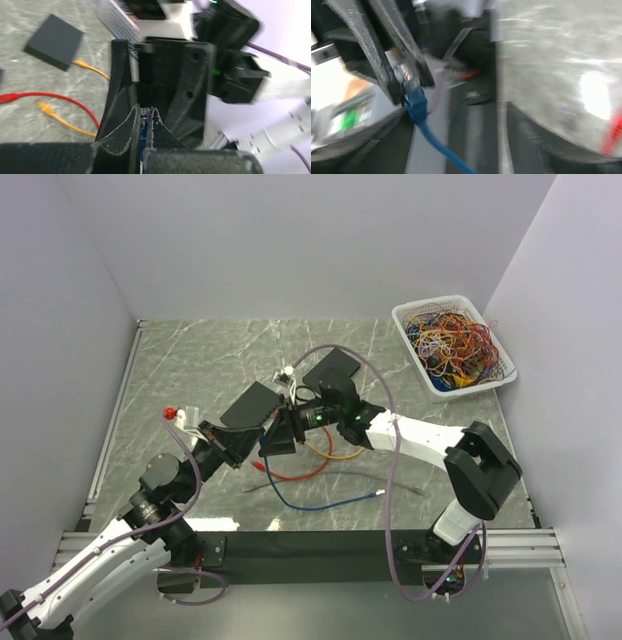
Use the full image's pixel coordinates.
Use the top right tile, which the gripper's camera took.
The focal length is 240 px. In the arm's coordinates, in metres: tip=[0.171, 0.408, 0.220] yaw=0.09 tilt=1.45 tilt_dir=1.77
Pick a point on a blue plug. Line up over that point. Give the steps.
Blue plug: pixel (414, 99)
Going straight down, the gripper lands at: (582, 159)
Offset right in the image ~ 0.014 m (measured in the arm's xy plane; from this camera angle, the point appears left of the landing spot)
Offset up in the image ~ -0.013 m (measured in the arm's xy plane; from this camera angle, the point appears above the landing spot)
Image right, in the arm's axes = (cos(yaw), sin(yaw)) = (cos(0.09), sin(0.09)) = (0.996, 0.090)
Image up, in the arm's axes = (-sin(yaw), cos(yaw)) = (-0.090, 0.996)
Move = offset right * image right + offset up * image up = 0.014 * (0.996, 0.090) + (-0.013) * (-0.090, 0.996) = (0.015, -0.012) m
Goal = tip + move = (0.171, 0.408) + (0.015, -0.012) = (0.186, 0.396) m
Length of the move = sqrt(0.015**2 + (-0.012)**2) = 0.019 m
Lined up already (within 0.02 m)? 0.019 < 0.02, so yes
